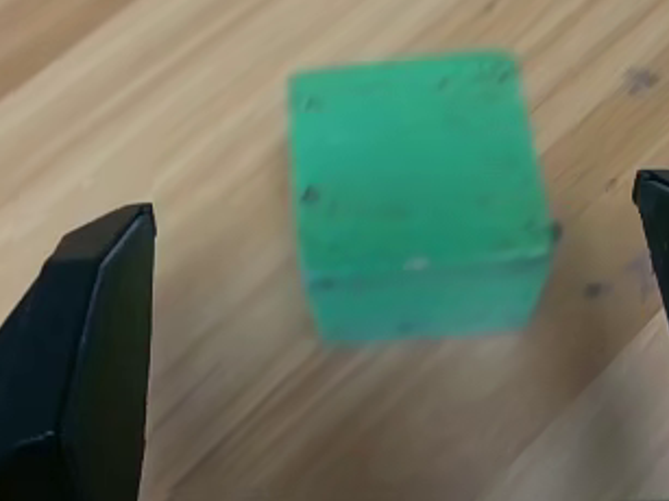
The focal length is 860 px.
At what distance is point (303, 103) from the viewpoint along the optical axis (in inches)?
6.03

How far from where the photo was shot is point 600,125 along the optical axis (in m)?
0.189

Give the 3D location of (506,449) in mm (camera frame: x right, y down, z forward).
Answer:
(31, 36, 163)

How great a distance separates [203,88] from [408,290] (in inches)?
3.10

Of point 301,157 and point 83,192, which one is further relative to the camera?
point 83,192

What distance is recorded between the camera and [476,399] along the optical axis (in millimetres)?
167

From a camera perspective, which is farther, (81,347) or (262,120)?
(262,120)

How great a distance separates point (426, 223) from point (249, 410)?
0.175 feet

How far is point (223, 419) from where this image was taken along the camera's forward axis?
167mm

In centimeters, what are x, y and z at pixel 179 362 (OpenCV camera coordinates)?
(-3.1, 2.2, 17.2)

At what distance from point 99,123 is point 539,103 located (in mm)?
100

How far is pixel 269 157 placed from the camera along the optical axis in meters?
0.190

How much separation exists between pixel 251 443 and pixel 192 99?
8.0 cm

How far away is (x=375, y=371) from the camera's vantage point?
17.0 cm

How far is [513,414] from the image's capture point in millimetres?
166

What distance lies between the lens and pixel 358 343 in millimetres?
172

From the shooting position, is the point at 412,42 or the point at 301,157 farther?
the point at 412,42

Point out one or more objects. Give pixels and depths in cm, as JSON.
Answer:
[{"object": "green block", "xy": [421, 192], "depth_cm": 14.4}]
